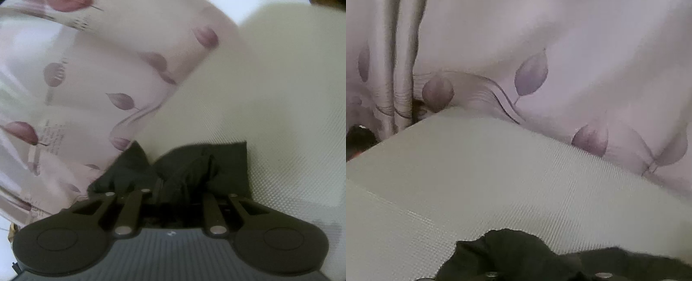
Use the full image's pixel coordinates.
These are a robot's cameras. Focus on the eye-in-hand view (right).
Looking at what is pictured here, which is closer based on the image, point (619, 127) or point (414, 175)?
point (414, 175)

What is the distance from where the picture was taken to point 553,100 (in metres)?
0.500

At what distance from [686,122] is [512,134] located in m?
0.270

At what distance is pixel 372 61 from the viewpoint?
1.652 ft

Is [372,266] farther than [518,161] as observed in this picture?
No

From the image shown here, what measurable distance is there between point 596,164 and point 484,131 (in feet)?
0.602

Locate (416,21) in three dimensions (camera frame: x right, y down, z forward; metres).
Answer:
(-0.163, -0.194, 0.446)

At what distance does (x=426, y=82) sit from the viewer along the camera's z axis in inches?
19.96

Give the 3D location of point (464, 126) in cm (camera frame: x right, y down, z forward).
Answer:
(-8.8, -2.4, 49.0)

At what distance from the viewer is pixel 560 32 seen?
17.61 inches

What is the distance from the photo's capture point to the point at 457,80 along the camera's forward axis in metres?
0.509

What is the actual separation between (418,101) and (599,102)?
312 millimetres

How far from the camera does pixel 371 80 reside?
52.8cm

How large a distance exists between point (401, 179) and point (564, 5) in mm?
329

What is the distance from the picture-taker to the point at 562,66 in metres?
0.471

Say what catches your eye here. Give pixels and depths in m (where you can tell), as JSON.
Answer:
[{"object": "dark garment", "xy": [533, 264]}, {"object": "leaf-print curtain", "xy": [590, 60], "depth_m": 0.449}]

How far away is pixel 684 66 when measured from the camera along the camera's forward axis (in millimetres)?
387

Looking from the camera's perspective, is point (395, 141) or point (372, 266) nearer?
point (372, 266)
